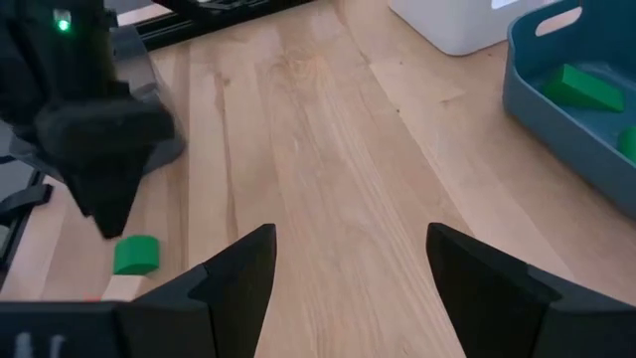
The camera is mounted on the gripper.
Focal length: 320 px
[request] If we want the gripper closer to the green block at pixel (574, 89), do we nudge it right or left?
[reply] Right
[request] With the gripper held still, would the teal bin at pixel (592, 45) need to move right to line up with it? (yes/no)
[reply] No
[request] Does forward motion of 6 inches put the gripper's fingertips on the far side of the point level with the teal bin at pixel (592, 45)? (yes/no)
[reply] No
